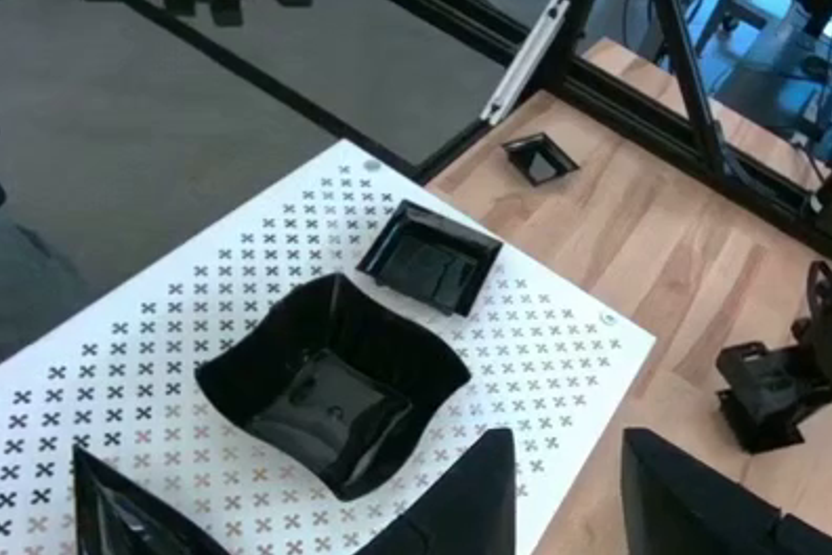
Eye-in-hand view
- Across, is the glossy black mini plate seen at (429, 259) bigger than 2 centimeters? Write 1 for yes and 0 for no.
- 1
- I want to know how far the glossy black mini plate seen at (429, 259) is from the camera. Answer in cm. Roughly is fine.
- Roughly 38 centimeters.
